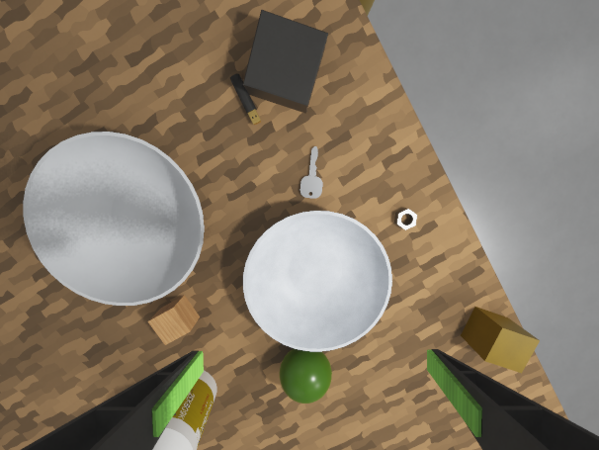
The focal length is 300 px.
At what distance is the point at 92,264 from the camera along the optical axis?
301 mm

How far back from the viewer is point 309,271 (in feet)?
1.071

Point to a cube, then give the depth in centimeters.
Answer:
[174,319], 30.8 centimeters

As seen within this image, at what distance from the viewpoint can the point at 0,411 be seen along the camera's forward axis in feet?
1.190

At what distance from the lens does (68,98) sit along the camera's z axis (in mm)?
296

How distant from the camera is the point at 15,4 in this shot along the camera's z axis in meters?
0.280

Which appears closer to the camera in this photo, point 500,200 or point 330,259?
point 330,259

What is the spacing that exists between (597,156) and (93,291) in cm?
136.9

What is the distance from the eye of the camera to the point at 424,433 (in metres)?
0.373

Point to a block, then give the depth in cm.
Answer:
(284, 61), 25.3 cm

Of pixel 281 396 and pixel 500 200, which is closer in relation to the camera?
pixel 281 396

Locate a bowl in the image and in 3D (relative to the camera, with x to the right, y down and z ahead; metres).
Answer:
(317, 281), at (0.021, 0.062, 0.329)

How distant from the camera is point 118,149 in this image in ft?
0.910

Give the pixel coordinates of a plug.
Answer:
[245,98]

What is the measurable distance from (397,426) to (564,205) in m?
1.030

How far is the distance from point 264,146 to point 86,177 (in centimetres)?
17.2

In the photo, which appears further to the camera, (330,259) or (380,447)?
(380,447)

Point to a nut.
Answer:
[409, 223]

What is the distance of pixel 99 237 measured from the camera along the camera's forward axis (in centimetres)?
31.2

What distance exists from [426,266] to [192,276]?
25.9cm

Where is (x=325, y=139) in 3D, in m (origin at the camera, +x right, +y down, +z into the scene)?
(0.027, -0.086, 0.304)

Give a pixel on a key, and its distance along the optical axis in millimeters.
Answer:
(311, 180), 308 millimeters

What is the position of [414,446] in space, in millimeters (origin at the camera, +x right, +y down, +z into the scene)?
(147, 282, 376)
